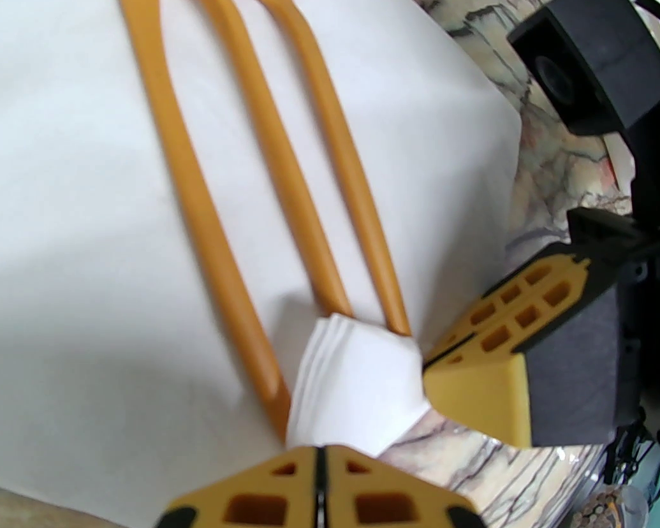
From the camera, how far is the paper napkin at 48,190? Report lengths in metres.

Somewhere near 0.078 metres.

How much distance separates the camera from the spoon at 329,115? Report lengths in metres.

Approximately 0.113 metres.

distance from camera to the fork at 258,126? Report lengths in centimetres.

The depth is 10.3 centimetres.

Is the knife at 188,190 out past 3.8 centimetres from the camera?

yep

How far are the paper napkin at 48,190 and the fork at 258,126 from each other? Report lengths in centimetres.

Looks like 5.5 centimetres.

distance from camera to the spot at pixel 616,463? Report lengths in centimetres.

Close to 27.4 centimetres.

